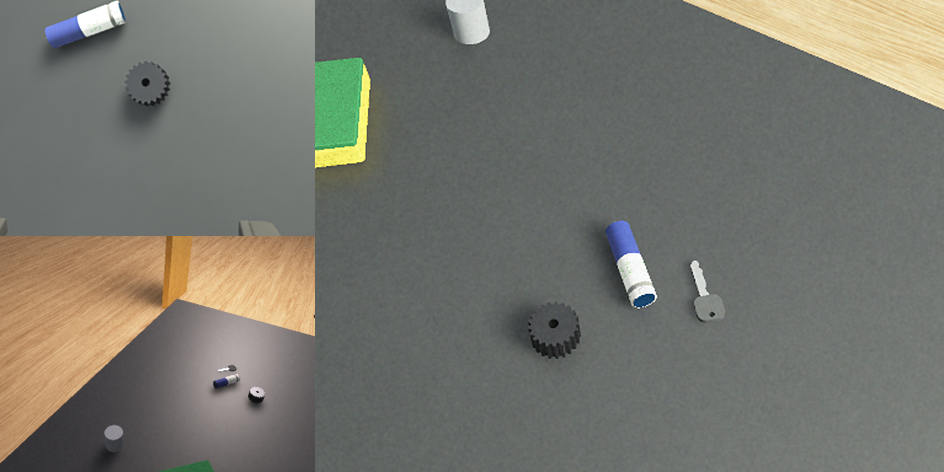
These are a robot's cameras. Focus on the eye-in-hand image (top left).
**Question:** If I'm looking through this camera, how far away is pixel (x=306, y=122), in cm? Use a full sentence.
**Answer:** The estimated depth of pixel (x=306, y=122) from the camera is 34.7 centimetres.

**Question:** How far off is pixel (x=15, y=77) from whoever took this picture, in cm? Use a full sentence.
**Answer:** Pixel (x=15, y=77) lies at roughly 39.6 centimetres from the camera.

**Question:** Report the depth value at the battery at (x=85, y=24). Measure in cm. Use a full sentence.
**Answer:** The distance between the lens and the battery at (x=85, y=24) is 36.9 centimetres.

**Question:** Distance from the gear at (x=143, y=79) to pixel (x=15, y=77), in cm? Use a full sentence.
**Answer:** The distance separating pixel (x=15, y=77) and the gear at (x=143, y=79) is roughly 11.9 centimetres.

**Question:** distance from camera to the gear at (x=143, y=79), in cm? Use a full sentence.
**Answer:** As far as I can tell, the gear at (x=143, y=79) is 35.7 centimetres from the camera.

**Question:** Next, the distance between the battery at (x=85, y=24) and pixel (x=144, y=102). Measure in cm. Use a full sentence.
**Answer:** The Euclidean distance from the battery at (x=85, y=24) to pixel (x=144, y=102) measures 8.1 centimetres.

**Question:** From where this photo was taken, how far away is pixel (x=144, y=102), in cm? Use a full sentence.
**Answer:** As far as I can tell, pixel (x=144, y=102) is 35.4 centimetres from the camera.

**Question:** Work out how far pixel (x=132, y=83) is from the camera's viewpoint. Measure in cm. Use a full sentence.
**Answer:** Pixel (x=132, y=83) is at a depth of 35.7 centimetres.

